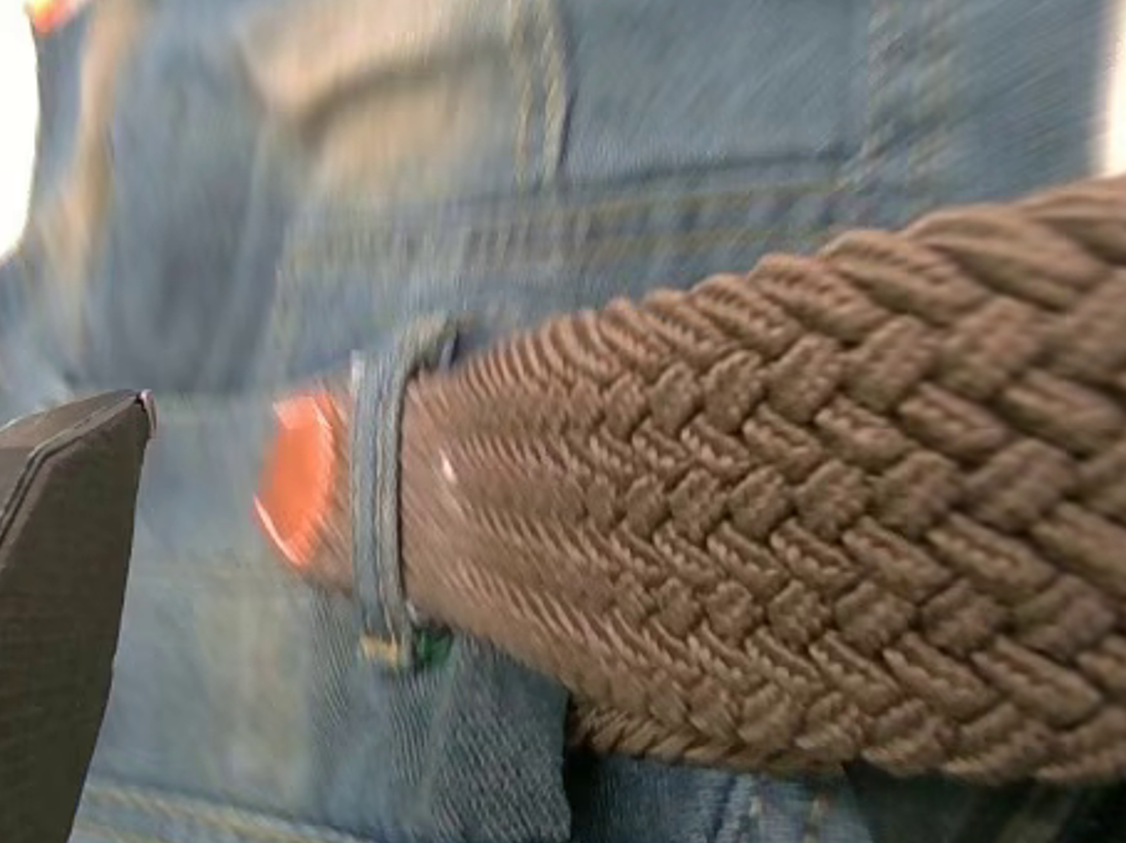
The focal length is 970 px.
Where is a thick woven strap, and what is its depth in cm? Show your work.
Position in the image: (874, 499)
Edge pixels: (813, 259), (813, 767)
Apparent size = 767 - 259 = 508 px
Actual size: about 3.5 cm
Depth = focal length * actual size / apparent size = 970 * 3.5 / 508 = 6.7 cm
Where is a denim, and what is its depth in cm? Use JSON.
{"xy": [457, 68], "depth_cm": 18.5}
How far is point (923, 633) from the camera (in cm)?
6.2
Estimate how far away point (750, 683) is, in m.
0.07
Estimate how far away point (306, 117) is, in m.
0.23
